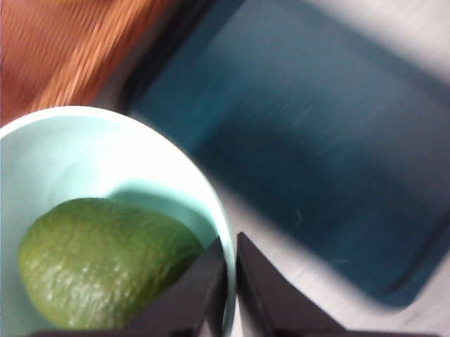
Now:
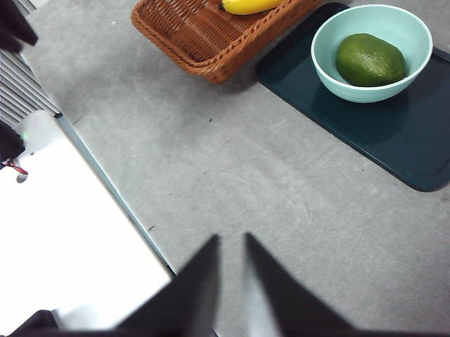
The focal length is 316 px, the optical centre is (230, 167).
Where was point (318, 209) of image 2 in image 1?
out of view
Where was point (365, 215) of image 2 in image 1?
out of view
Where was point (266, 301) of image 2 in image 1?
on the gripper
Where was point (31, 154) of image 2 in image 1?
out of view
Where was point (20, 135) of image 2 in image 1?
out of view
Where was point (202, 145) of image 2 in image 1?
hidden
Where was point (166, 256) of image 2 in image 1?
out of view
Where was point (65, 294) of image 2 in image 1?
out of view
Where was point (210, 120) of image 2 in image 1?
hidden
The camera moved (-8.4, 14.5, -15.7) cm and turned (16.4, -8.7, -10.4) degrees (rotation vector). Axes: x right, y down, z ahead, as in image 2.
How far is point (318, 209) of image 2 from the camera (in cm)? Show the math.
Match in image 1: out of view, so can't triangulate
Estimated depth ≈ 33.8 cm
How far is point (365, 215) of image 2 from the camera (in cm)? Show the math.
Match in image 1: out of view, so can't triangulate
Estimated depth ≈ 32.4 cm
